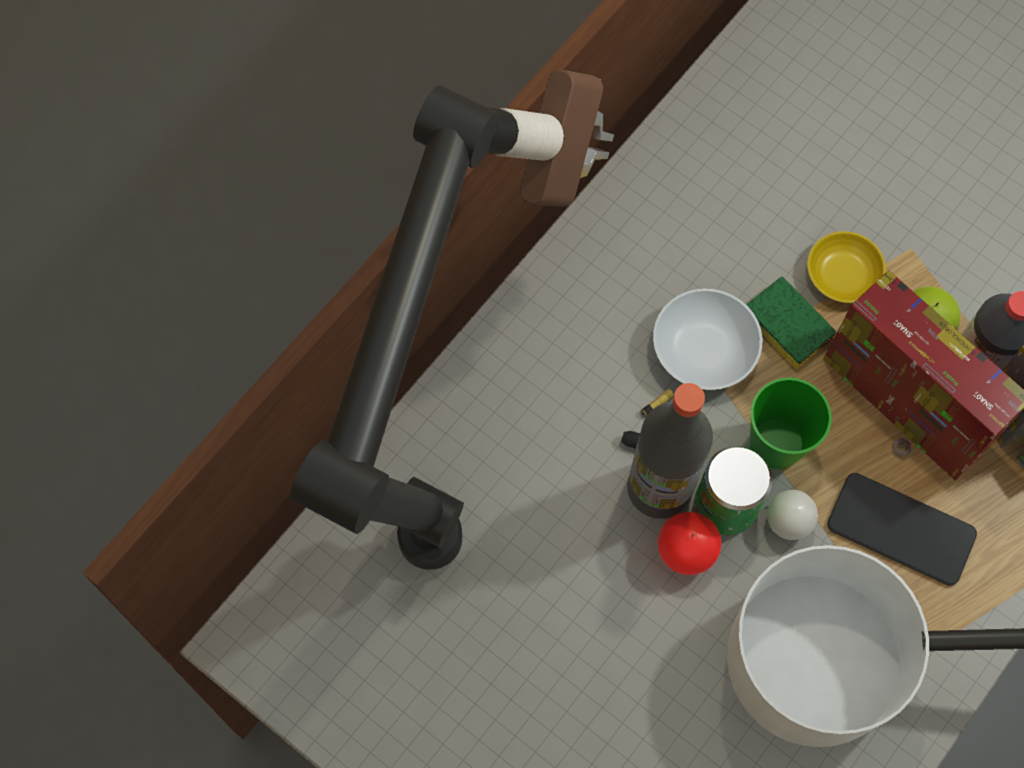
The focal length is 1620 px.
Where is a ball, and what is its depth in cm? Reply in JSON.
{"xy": [792, 514], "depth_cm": 181.6}
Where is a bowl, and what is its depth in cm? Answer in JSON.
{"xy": [845, 265], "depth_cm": 198.2}
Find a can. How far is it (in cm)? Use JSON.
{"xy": [733, 489], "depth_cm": 176.9}
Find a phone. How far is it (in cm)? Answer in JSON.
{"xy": [902, 529], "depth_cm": 186.0}
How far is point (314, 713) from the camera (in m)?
1.786
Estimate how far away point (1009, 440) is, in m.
1.885
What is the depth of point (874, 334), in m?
1.795
